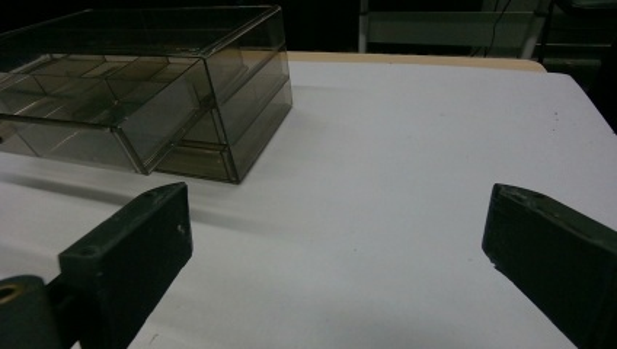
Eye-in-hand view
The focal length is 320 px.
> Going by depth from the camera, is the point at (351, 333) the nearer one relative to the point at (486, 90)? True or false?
true
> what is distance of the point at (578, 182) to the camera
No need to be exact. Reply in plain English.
Around 230 mm.
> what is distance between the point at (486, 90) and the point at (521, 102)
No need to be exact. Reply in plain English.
Straight line: 37 mm.
